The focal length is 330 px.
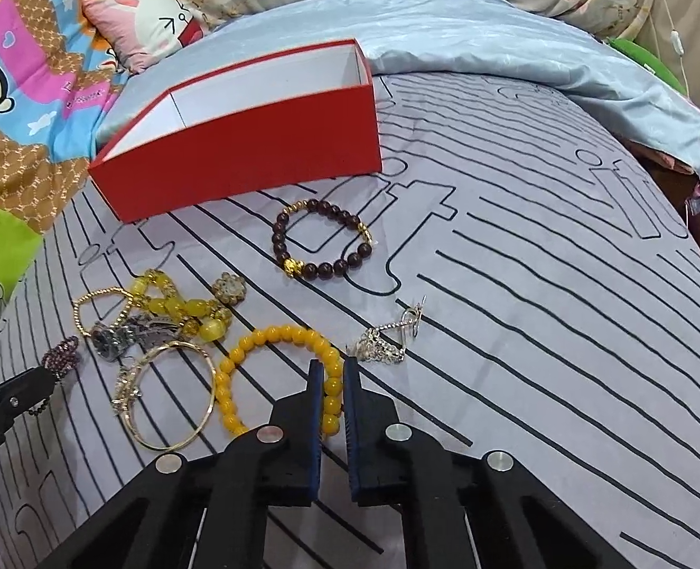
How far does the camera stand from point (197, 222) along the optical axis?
21.6 centimetres

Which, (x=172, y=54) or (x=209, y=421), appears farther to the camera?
(x=172, y=54)

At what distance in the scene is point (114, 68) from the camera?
19.75 inches

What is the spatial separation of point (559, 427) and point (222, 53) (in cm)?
71.6

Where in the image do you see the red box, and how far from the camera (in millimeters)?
[248, 146], 193 millimeters

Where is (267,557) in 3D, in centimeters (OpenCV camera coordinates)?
(-3.1, 10.8, 9.3)

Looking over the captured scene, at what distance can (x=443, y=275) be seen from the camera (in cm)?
16.2

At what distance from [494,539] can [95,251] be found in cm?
31.7

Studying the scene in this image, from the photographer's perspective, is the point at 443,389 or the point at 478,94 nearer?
the point at 443,389

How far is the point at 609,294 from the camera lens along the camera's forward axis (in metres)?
0.137

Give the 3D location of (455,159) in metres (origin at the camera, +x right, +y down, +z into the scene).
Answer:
(0.077, -0.091, 0.218)

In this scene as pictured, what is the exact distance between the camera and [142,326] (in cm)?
16.0

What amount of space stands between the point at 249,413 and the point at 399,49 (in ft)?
1.338

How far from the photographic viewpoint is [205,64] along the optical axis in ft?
1.438

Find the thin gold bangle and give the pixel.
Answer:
[174, 394]

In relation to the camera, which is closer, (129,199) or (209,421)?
(209,421)

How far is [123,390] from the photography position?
14.4cm

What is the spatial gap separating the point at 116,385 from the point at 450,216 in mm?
220

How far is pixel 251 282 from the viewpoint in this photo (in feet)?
0.581

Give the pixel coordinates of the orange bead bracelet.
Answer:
[277,335]
